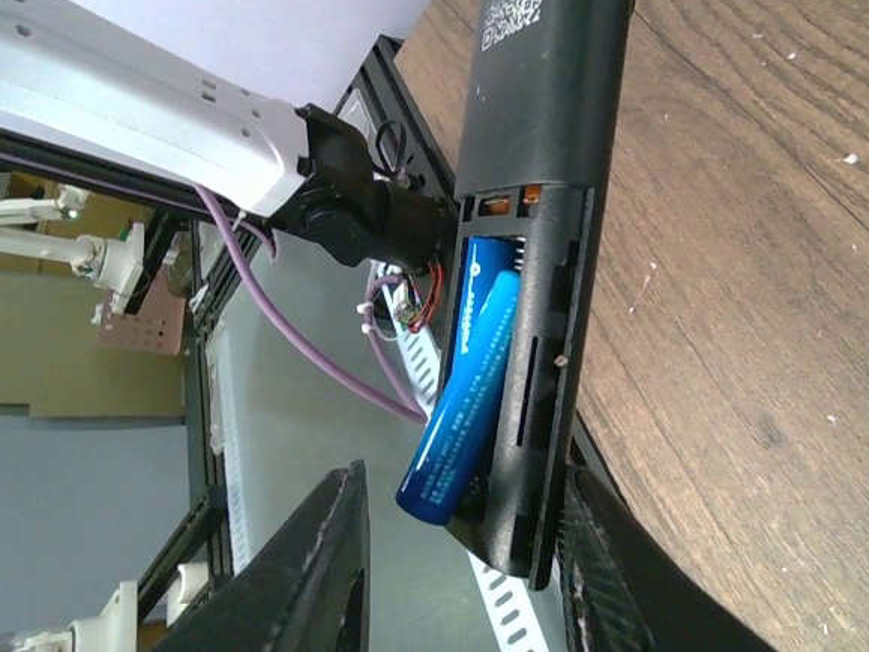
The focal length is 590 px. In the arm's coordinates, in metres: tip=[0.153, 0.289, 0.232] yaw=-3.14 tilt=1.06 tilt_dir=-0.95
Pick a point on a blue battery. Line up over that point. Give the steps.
Blue battery: at (469, 382)
Going straight down, the gripper lands at: (487, 502)
Error right in the image ≈ 0.000 m
Error up in the image ≈ 0.019 m
Image right, in the arm's axes = (cos(yaw), sin(yaw)) = (cos(-3.14), sin(-3.14)) = (-1.000, -0.002)
Image up, in the arm's axes = (-sin(yaw), cos(yaw)) = (0.002, -1.000)
Move = error right × image right + error up × image up = 0.000 × (-1.000, -0.002) + 0.019 × (0.002, -1.000) = (0.000, -0.019) m
New position = tip + move = (0.153, 0.289) + (0.000, -0.019) = (0.153, 0.270) m
Distance to move = √(0.000² + (-0.019)²) = 0.019 m
Already lined up (within 0.02 m)? 0.019 < 0.02, so yes
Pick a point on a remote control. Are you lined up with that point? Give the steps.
Remote control: at (550, 68)
Going straight down, the gripper lands at: (487, 502)
Error right in the image ≈ 0.025 m
Error up in the image ≈ 0.065 m
Image right, in the arm's axes = (cos(yaw), sin(yaw)) = (cos(-3.14), sin(-3.14)) = (-1.000, -0.002)
Image up, in the arm's axes = (-sin(yaw), cos(yaw)) = (0.002, -1.000)
Move = error right × image right + error up × image up = 0.025 × (-1.000, -0.002) + 0.065 × (0.002, -1.000) = (-0.025, -0.065) m
New position = tip + move = (0.153, 0.289) + (-0.025, -0.065) = (0.128, 0.224) m
Distance to move = √((-0.025)² + (-0.065)²) = 0.070 m
Lined up (within 0.02 m)? 0.070 ≥ 0.02, so no
